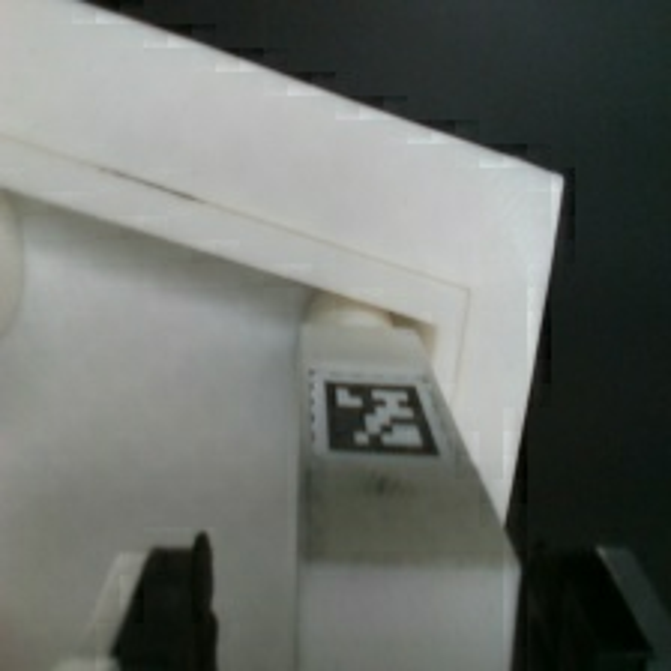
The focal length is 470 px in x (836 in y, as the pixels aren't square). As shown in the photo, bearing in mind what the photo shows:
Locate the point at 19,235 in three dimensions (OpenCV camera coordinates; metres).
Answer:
(-0.093, -0.015, 0.137)

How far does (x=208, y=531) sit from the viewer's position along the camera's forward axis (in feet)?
0.518

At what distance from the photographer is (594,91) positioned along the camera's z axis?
0.481 ft

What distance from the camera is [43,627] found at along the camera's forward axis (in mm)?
159

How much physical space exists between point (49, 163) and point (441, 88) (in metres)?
0.105

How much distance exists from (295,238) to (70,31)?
0.185 feet

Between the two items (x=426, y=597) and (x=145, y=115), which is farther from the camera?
(x=145, y=115)

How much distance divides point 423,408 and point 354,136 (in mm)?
48

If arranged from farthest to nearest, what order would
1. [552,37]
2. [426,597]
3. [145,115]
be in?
1. [552,37]
2. [145,115]
3. [426,597]

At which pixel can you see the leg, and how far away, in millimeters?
(378, 420), 78 millimeters

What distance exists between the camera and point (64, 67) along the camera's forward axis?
108 millimetres

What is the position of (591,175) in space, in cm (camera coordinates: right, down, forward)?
(8.0, -2.8, 15.1)

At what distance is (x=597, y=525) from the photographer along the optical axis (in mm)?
172

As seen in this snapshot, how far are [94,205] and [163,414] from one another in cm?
4.9

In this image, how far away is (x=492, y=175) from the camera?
120 millimetres

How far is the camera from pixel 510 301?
4.92 inches

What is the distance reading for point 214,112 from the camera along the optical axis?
0.364 feet

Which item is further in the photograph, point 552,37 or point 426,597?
point 552,37
